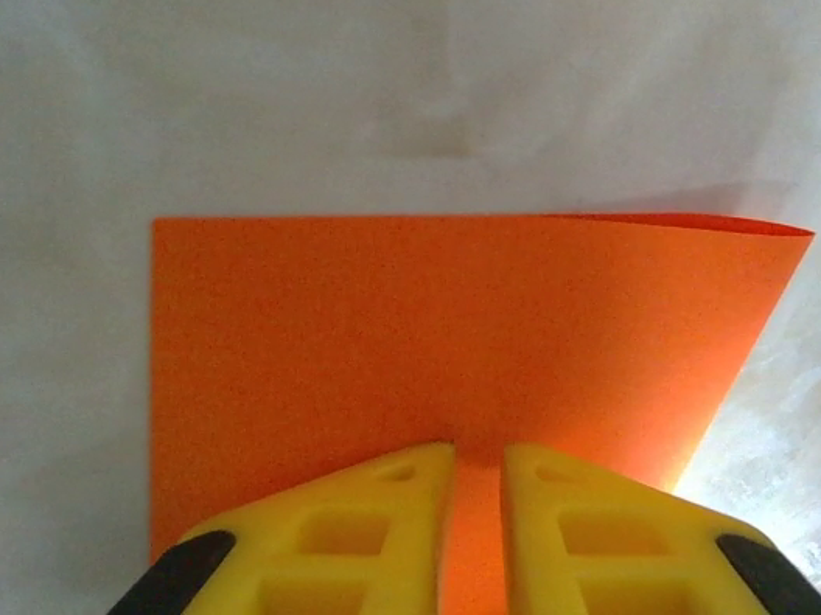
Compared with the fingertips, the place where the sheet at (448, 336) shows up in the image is higher.
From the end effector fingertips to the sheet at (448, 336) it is 1.1 inches.
